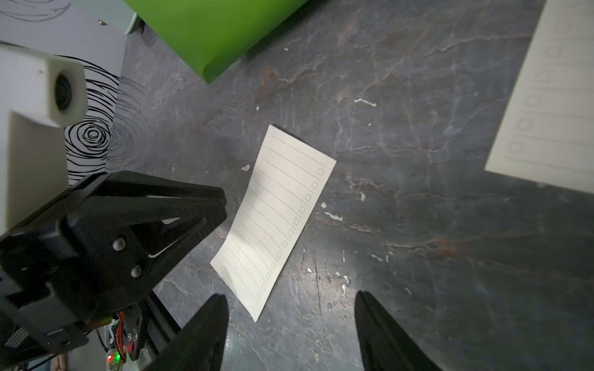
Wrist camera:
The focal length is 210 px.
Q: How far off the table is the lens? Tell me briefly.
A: The camera is 0.135 m above the table.
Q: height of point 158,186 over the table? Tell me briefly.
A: Point 158,186 is 0.068 m above the table.
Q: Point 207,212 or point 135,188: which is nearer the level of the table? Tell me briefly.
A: Of point 207,212 and point 135,188, point 207,212 is lower.
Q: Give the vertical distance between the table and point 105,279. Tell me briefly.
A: Point 105,279 is 0.094 m above the table.
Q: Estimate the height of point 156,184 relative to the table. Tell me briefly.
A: Measured up from the table, point 156,184 is at 0.069 m.
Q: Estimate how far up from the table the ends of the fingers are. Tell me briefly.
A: The fingertips are 0.052 m off the table.
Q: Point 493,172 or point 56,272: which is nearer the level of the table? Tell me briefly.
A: Of point 493,172 and point 56,272, point 493,172 is lower.
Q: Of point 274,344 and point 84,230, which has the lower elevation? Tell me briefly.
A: Of point 274,344 and point 84,230, point 274,344 is lower.
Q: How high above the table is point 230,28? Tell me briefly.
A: Measured up from the table, point 230,28 is at 0.049 m.
